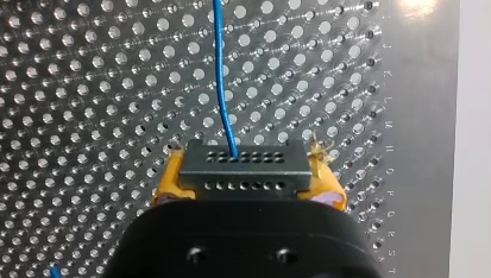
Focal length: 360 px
### Any idea how far the spot at pixel (127, 37) is from the spot at pixel (448, 9)?
a. 236 millimetres
b. 1201 millimetres
c. 698 millimetres
d. 406 millimetres
a

### Camera-to-spot at pixel (127, 37) range?
a. 279 millimetres
b. 187 millimetres
c. 83 millimetres
d. 125 millimetres
a

### Q: distance between the spot at pixel (144, 65) and the spot at pixel (170, 36)?
a. 32 millimetres
b. 66 millimetres
a

### I want to know how far the spot at pixel (478, 75) is from the camera.
a. 545 millimetres
b. 277 millimetres
c. 389 millimetres
b

### How far back from the lens is the spot at pixel (123, 20)?
a. 151 millimetres
b. 276 millimetres
c. 920 millimetres
d. 504 millimetres
b

### I'm wondering how far the spot at pixel (68, 55) is from the spot at pixel (123, 20).
a. 56 millimetres
b. 88 millimetres
a

